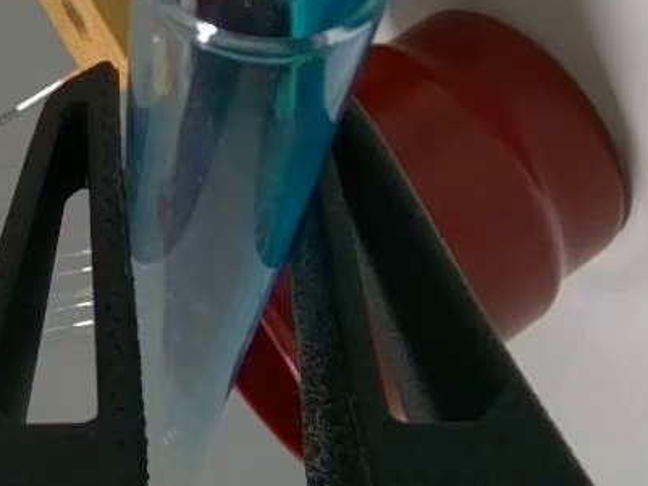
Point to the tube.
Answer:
(220, 213)

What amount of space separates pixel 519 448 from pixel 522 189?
15.5 cm

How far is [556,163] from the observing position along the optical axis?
0.781 ft

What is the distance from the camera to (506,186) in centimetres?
23.3

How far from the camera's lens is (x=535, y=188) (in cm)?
23.6

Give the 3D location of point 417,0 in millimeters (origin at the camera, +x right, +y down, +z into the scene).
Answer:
(24, -64, 278)

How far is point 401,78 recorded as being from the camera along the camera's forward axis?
239 millimetres

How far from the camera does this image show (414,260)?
0.104m

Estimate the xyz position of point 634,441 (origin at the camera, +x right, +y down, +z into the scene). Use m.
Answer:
(0.088, 0.057, 0.336)

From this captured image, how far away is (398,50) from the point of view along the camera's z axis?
0.815 ft

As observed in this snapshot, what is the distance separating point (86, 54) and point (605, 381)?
187mm

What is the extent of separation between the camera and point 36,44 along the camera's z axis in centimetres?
40.2

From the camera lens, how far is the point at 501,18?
0.825 feet
